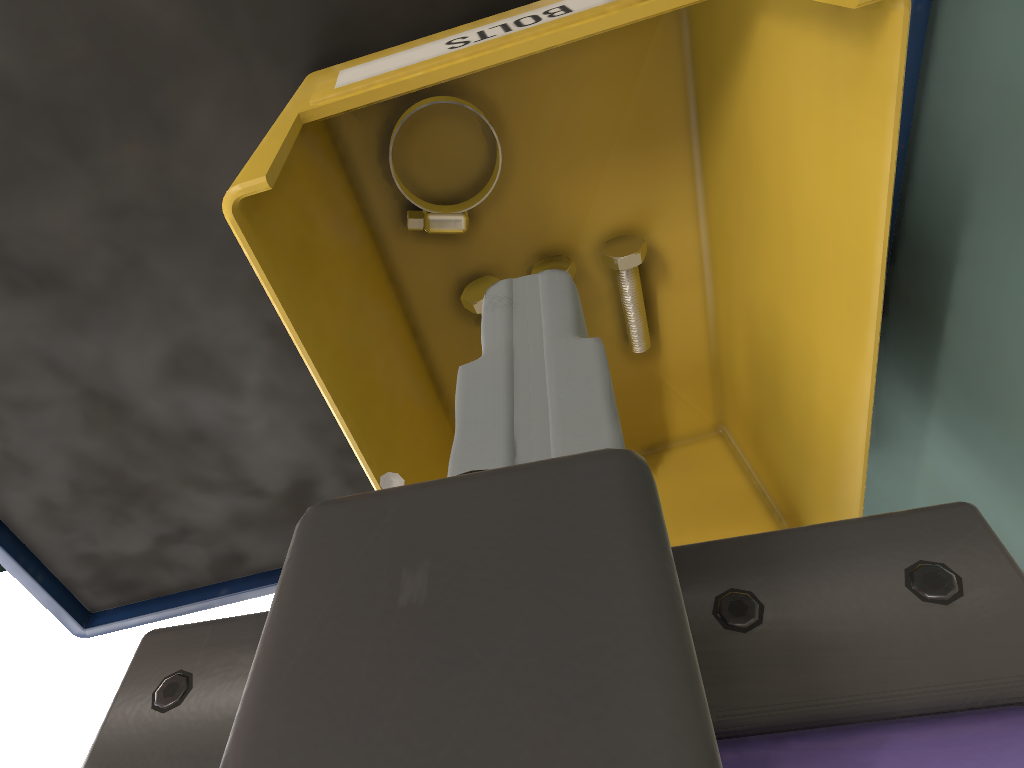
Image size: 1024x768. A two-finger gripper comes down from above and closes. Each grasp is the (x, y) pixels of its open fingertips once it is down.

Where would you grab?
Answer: [[610, 200], [624, 291]]

